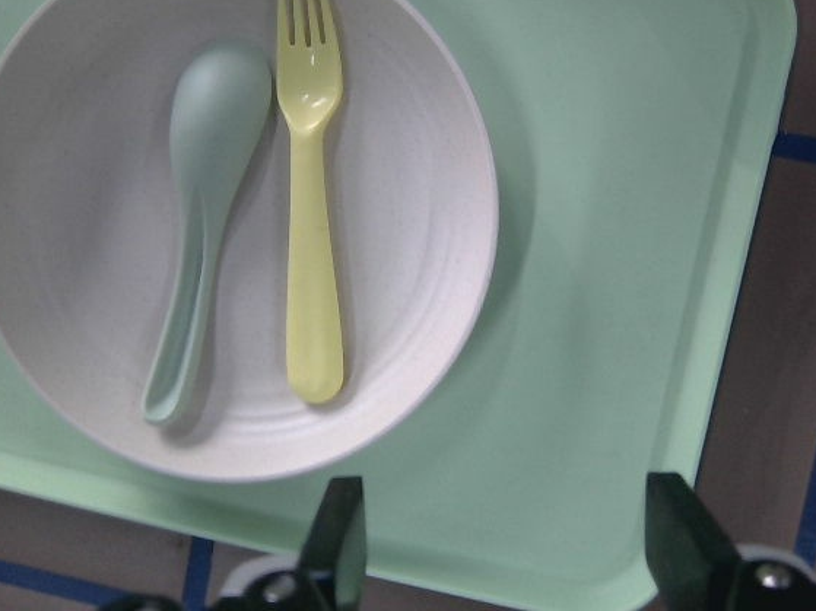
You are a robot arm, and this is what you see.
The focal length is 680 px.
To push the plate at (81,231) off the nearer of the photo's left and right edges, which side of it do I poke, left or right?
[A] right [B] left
[A]
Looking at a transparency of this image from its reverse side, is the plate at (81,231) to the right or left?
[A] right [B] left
[A]
